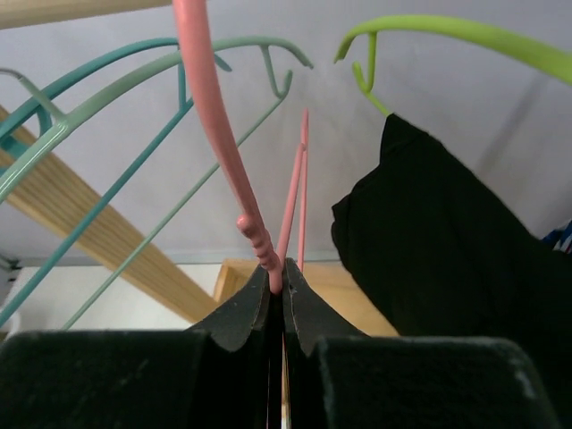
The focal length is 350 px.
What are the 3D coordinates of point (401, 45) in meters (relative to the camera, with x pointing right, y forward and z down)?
(0.115, 0.345, -0.171)

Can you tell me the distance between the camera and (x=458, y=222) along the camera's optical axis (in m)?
0.230

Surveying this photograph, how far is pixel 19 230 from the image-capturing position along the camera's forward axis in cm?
71.3

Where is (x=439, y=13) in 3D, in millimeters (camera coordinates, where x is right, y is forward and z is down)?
(140, 316, -186)

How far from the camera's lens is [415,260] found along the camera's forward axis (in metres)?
0.259

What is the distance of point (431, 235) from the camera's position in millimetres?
245

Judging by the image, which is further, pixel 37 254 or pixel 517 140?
pixel 37 254

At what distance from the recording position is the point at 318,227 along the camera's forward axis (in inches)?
24.67

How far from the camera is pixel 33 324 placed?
2.314 ft

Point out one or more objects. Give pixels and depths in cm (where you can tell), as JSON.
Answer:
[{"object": "hanging black garment", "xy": [438, 242], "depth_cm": 24.1}, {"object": "pink hanger", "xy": [214, 116]}]

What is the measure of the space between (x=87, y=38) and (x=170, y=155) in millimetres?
177

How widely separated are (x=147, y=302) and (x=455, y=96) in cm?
62.7

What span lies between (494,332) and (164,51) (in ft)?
1.263

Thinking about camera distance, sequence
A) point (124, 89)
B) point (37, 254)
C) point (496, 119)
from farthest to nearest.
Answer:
point (37, 254) → point (496, 119) → point (124, 89)

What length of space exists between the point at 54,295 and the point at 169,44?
26.57 inches

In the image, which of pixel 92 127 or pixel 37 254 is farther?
pixel 37 254

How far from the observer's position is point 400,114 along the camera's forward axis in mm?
415

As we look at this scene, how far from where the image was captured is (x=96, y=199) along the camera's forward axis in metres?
0.313
